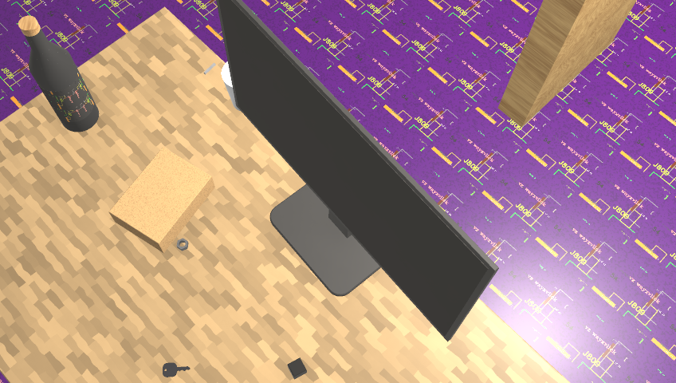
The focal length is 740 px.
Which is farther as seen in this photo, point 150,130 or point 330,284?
point 150,130

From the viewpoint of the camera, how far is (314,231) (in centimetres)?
140.5

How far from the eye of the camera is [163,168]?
4.617 feet

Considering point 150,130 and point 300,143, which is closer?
point 300,143

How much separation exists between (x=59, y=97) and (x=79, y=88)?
40 mm

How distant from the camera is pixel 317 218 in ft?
4.648

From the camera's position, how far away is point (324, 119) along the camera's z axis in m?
1.080

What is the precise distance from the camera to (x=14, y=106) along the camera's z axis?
7.559 ft

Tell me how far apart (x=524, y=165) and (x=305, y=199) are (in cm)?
104.7

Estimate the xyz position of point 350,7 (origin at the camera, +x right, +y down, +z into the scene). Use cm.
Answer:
(4.1, -61.6, 249.6)

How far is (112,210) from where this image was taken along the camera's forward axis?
136.9 centimetres

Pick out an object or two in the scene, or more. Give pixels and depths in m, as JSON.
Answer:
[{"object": "block", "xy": [296, 368], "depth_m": 1.282}, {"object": "key", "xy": [172, 369], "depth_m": 1.297}]

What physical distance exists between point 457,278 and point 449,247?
2.60 inches

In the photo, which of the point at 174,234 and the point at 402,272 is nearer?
the point at 402,272

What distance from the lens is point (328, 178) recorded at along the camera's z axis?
1.236 meters

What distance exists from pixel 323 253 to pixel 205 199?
0.833ft

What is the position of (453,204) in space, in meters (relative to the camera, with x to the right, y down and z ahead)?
(0.343, 0.039, 2.202)

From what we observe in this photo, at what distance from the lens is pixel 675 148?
230.1cm
